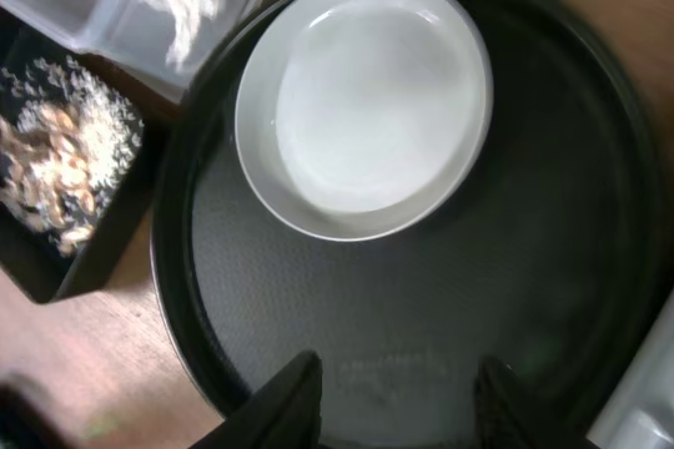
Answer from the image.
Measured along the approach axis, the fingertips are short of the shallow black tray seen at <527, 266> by 0.15 m.
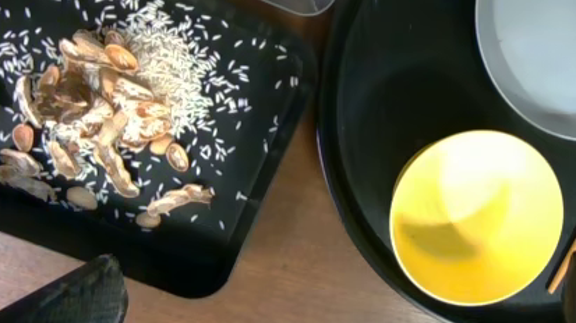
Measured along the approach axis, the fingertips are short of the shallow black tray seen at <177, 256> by 0.18 m.
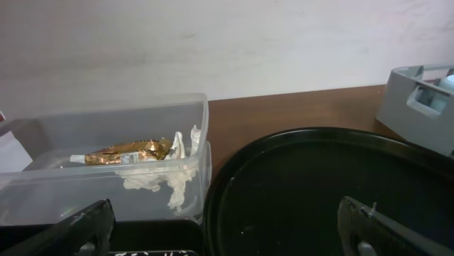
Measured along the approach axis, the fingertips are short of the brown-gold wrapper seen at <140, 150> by 0.26 m.
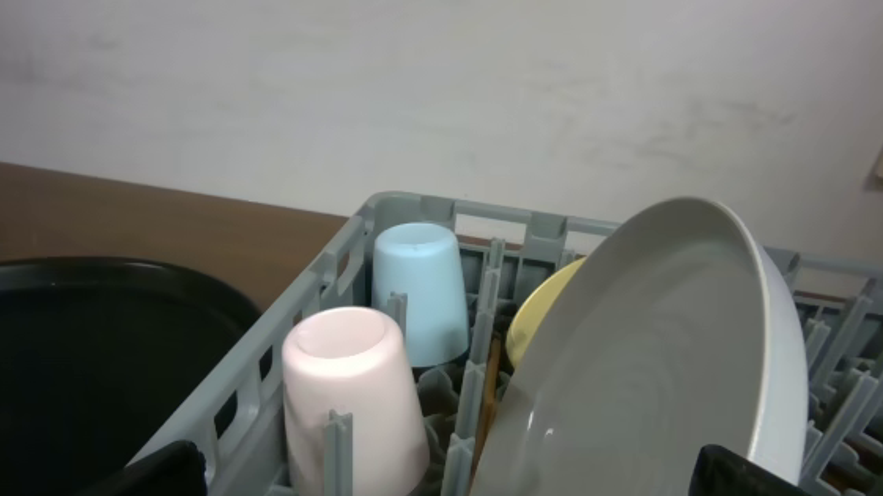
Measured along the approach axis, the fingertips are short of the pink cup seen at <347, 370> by 0.12 m.
